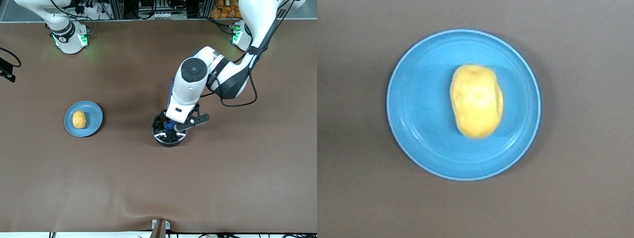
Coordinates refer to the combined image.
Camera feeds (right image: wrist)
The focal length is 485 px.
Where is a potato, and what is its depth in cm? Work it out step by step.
Pixel: (476, 100)
Edges: (476, 65), (476, 137)
Apparent size = 137 - 65 = 72 px
Real size ≈ 9.0 cm
Depth = focal length · real size / apparent size = 485 · 9.0 / 72 = 60.6 cm
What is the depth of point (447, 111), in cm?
63.8
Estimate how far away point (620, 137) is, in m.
0.64
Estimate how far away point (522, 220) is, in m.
0.67
